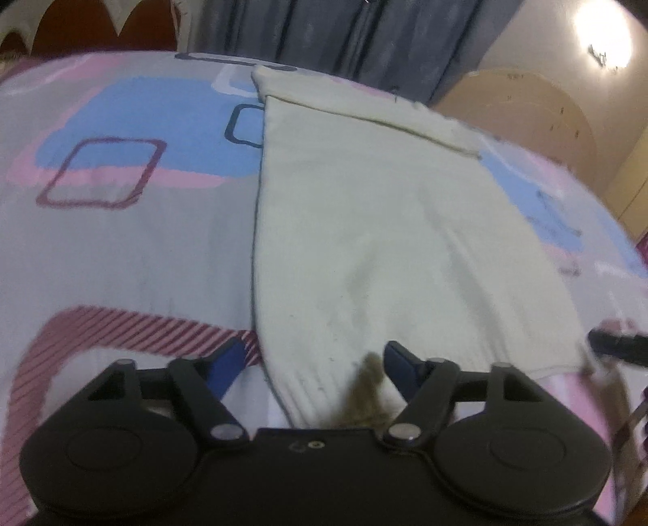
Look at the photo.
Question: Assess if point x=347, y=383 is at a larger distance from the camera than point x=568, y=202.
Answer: no

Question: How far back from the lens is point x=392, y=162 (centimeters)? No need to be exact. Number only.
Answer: 29

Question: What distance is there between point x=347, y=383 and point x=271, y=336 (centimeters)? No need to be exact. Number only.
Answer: 4

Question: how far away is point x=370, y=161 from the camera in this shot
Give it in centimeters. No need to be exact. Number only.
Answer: 28

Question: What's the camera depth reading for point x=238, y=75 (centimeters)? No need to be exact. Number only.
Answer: 36

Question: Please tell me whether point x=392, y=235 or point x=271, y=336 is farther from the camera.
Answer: point x=392, y=235

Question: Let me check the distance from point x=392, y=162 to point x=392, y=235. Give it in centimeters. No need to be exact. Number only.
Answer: 12

